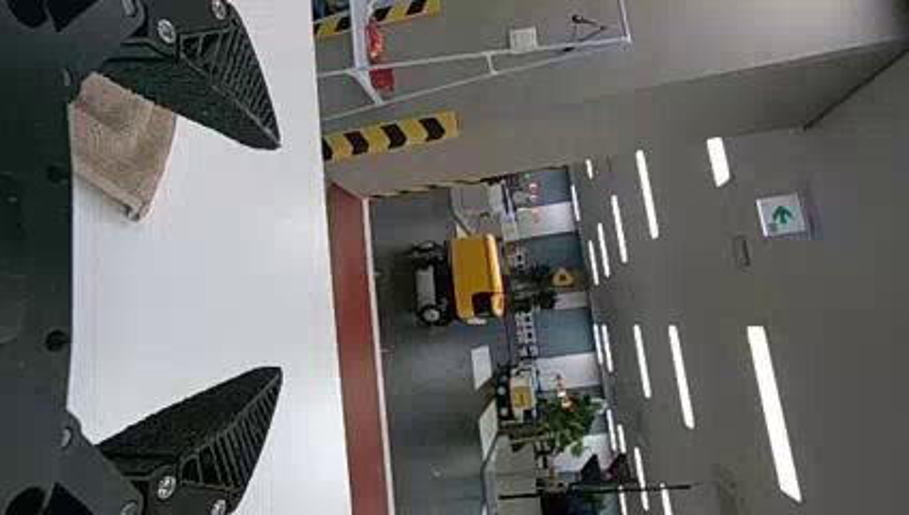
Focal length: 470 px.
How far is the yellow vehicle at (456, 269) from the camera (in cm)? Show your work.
True size ~ 69.1 cm
Edge pixels: (453, 241), (463, 317)
Apparent size = sqrt((463 - 453)**2 + (317 - 241)**2) = 77 px
Distance = focal length * true size / apparent size = 470 * 69.1 / 77 = 421.8 cm
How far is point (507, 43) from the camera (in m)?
2.179
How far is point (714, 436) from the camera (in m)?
4.899
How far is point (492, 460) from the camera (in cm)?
663.2
